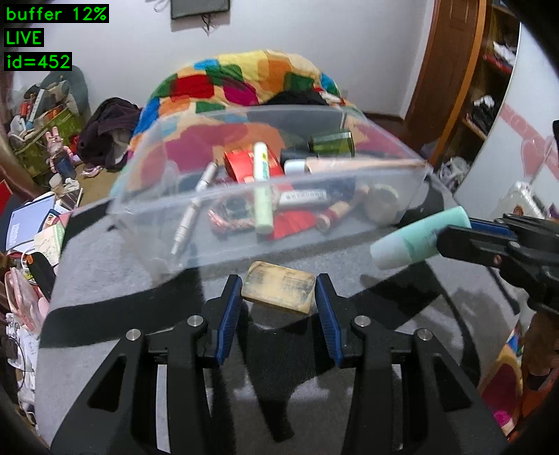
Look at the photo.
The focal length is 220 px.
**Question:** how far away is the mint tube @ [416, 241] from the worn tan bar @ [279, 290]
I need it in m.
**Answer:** Somewhere around 0.086 meters.

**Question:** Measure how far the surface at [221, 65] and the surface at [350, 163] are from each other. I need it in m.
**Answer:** 0.760 meters or so.

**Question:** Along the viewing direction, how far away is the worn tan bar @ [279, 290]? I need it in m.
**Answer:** The camera is 0.113 meters from the worn tan bar @ [279, 290].

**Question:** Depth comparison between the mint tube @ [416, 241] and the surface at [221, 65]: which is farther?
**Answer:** Probably the surface at [221, 65].

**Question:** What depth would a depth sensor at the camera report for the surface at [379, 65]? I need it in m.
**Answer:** Roughly 1.458 meters from the viewpoint.

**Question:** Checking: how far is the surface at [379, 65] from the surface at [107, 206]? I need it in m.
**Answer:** Roughly 2.282 meters in a straight line.

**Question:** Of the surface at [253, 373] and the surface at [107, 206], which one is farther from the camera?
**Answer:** My answer is the surface at [107, 206].

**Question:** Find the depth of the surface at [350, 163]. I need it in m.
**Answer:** Around 0.194 meters.

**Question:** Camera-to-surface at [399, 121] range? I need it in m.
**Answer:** That's 2.029 meters.

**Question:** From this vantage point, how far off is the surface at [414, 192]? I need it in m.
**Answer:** I'd estimate 0.178 meters.

